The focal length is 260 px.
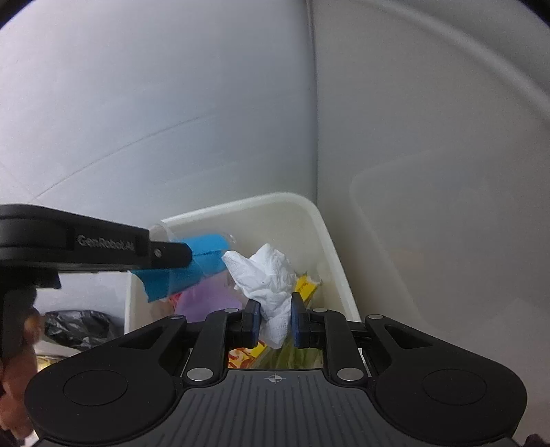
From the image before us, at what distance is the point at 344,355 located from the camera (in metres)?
0.065

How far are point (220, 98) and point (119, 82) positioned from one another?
0.288 ft

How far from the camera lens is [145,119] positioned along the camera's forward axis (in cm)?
18.1

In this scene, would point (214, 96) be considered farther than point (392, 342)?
Yes

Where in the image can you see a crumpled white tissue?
(268, 272)

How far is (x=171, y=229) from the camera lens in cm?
24.9

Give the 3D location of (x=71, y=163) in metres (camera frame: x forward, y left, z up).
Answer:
(0.185, 0.204, 0.073)

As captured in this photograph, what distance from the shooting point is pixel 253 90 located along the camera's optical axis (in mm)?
189

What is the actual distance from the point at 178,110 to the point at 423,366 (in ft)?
0.750

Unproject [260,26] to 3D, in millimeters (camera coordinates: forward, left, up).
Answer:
(140, 12, 155)

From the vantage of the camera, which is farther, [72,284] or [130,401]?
[72,284]

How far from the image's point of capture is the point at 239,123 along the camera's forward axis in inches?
8.38

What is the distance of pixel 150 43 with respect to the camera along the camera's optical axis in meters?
0.128

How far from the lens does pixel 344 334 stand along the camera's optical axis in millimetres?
77

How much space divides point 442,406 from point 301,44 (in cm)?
22.5

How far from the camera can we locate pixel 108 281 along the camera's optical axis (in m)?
0.372

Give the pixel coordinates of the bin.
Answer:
[320,224]

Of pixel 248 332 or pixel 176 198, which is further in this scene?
pixel 176 198

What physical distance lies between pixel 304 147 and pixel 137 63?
0.593ft

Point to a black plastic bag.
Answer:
[76,327]
